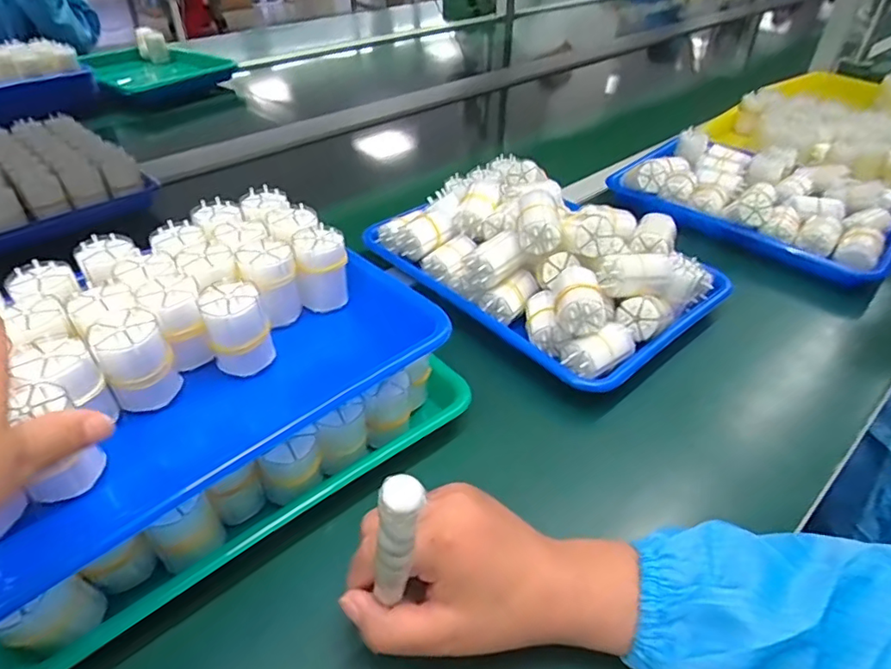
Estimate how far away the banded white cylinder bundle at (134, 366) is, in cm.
35.9
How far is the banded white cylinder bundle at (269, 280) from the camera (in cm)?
42.1
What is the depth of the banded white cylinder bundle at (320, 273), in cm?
44.2
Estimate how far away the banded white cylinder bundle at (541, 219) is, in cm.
53.1
